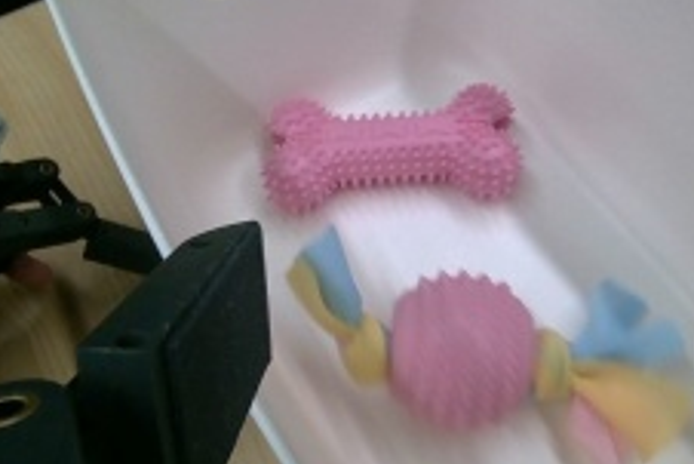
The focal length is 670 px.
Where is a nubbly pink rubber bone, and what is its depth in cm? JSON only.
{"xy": [391, 149], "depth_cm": 29.7}
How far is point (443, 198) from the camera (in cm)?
31.3
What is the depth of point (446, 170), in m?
0.304
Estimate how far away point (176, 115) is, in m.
0.276
